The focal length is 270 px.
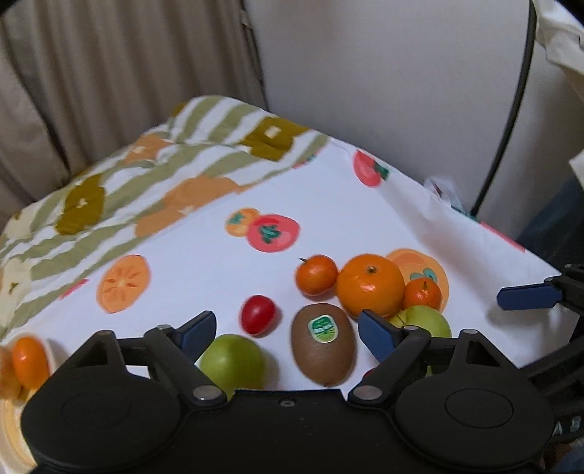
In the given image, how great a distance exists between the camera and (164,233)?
1.104 ft

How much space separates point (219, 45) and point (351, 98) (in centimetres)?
74.1

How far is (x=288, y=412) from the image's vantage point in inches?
2.09

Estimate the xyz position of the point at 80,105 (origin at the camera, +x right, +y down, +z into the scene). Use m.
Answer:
(-0.899, -0.638, 0.793)

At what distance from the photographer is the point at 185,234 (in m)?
0.327

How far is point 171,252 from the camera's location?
31.0 centimetres

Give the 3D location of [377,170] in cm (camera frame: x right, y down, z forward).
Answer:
(11.2, -10.2, 31.6)

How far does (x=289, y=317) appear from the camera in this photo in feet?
0.788

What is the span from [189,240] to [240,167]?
43.3 centimetres

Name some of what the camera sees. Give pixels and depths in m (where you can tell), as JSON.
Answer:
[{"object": "kiwi", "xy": [323, 345], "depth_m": 0.183}, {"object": "plate", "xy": [11, 419]}]

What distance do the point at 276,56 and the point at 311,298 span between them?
1184mm

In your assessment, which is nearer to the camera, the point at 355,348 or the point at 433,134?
the point at 355,348

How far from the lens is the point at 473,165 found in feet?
1.878

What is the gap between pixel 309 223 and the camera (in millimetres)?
312

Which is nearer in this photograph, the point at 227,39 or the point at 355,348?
the point at 355,348

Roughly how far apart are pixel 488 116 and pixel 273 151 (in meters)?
0.601

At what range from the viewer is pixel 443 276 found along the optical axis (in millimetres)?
242

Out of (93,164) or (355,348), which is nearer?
(355,348)
